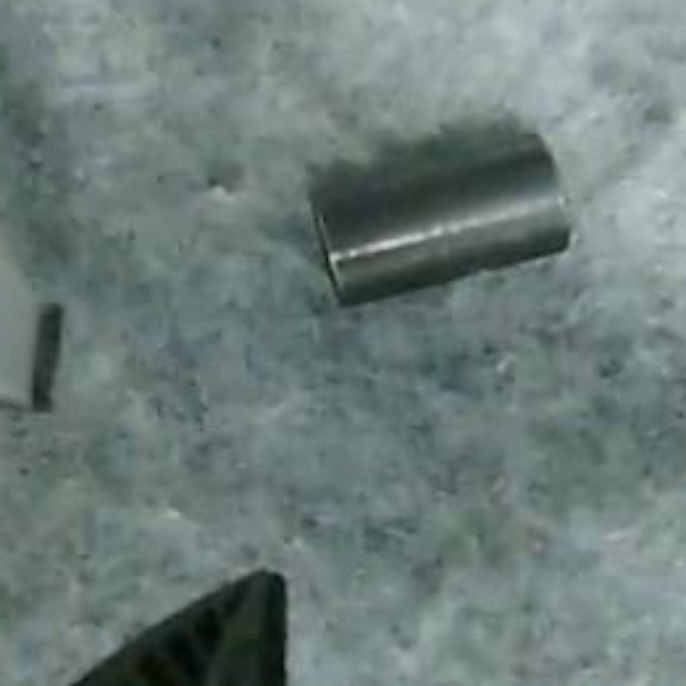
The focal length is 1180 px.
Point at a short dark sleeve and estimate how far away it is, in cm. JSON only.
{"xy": [440, 211], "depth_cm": 16.2}
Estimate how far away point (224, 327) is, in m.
0.169
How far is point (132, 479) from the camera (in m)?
0.165
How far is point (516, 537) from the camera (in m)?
0.162
